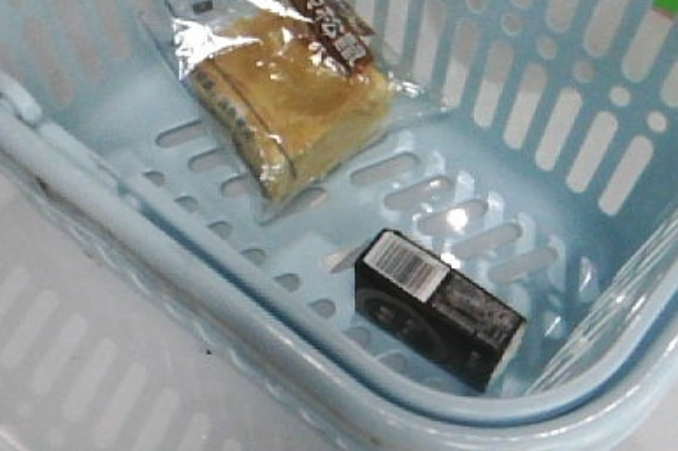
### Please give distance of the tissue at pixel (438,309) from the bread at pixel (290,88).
13.1cm

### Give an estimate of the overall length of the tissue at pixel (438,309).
7.5cm

